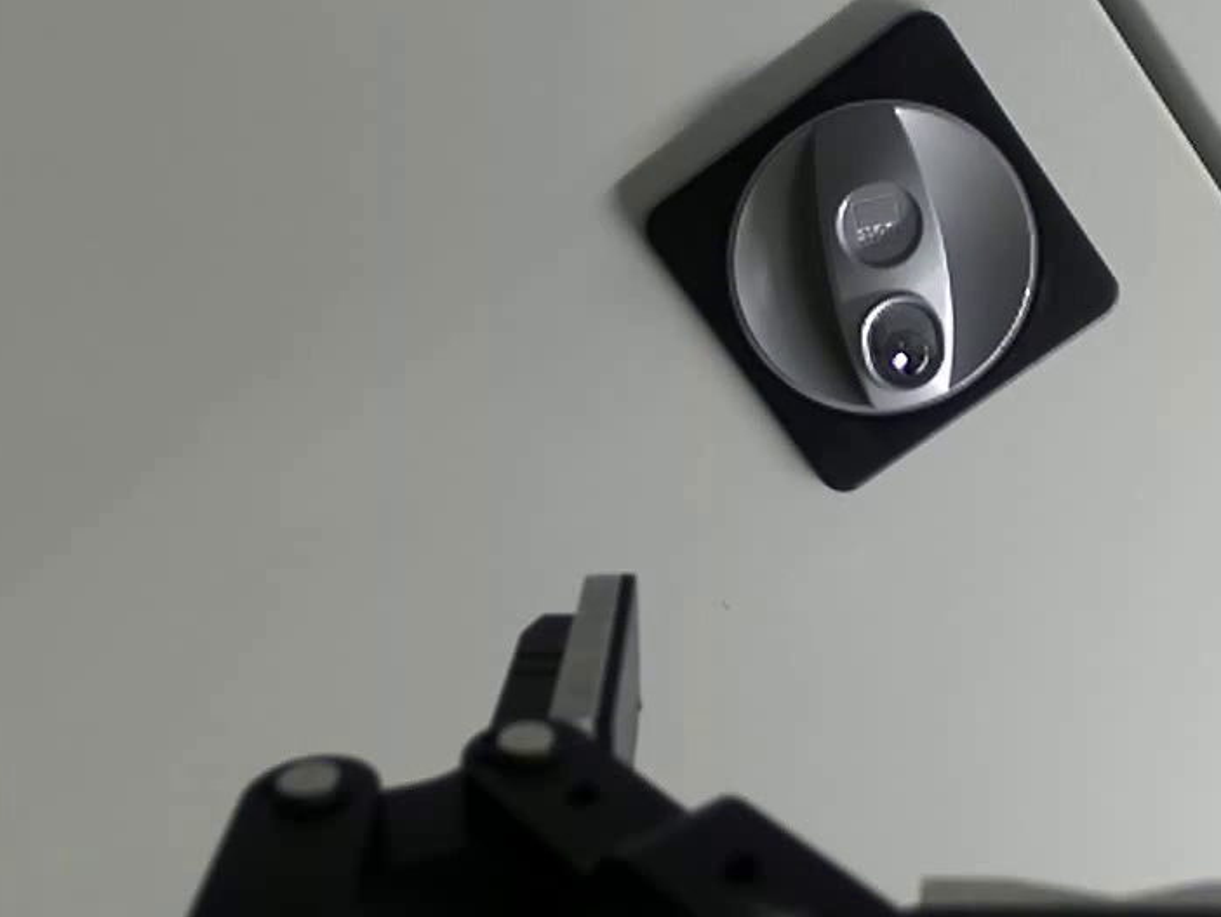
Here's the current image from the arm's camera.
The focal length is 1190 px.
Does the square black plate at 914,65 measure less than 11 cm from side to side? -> yep
